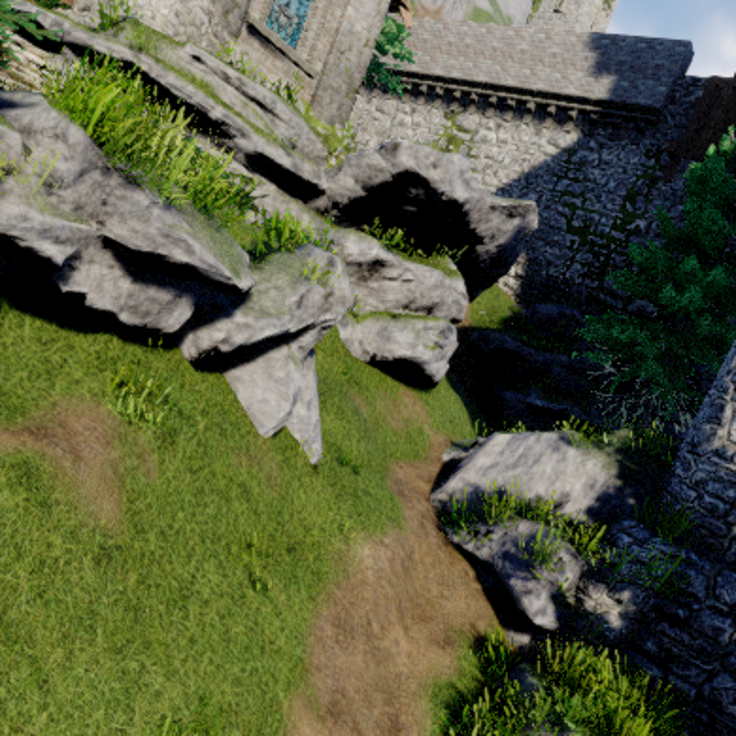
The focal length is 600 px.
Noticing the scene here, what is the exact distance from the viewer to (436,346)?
15.4 metres

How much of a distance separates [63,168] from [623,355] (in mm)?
15278

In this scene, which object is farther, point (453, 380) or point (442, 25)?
point (442, 25)

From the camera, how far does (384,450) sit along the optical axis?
12.4 m

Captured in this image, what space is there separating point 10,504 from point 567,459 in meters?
9.09

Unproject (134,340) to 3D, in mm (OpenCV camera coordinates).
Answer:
(-2935, -291, 7963)

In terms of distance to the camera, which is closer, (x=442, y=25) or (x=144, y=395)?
(x=144, y=395)

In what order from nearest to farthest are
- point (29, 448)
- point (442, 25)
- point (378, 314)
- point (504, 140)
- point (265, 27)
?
point (29, 448) → point (378, 314) → point (265, 27) → point (504, 140) → point (442, 25)

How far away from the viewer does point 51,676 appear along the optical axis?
4979 millimetres

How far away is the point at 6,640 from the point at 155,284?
4162mm

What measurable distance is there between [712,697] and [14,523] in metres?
9.54

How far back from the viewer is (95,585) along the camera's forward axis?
18.6ft

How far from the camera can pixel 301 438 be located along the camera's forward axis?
9.55 m

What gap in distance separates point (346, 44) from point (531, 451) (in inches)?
508

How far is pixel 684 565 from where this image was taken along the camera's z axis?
9139 millimetres

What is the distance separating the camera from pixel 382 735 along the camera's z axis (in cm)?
710

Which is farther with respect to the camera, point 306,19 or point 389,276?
point 306,19

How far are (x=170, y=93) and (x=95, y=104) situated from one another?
775cm

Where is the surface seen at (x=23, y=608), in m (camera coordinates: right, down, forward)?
(-2.92, 2.07, 5.10)

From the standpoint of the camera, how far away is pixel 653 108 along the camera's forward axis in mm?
23899

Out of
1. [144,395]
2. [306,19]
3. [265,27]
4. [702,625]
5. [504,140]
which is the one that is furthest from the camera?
[504,140]

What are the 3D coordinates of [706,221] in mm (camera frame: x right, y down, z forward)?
(9066, -3805, 16148)

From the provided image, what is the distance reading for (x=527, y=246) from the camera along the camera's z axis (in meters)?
26.6
